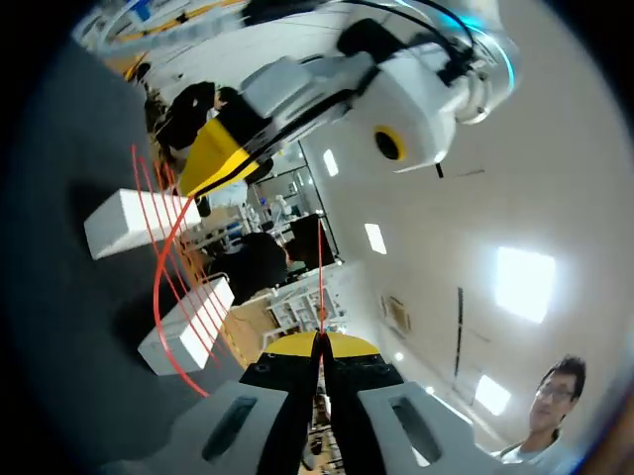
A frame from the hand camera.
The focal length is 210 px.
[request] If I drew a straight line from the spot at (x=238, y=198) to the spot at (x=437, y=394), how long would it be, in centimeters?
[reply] 475.2 cm
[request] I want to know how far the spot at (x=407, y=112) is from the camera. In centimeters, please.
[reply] 8.7 cm
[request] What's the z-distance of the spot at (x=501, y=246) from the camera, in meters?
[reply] 1.289 m
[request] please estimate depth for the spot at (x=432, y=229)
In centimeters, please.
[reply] 223.8 cm
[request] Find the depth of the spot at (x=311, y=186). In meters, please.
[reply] 6.186 m
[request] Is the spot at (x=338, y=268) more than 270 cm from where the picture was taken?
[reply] yes
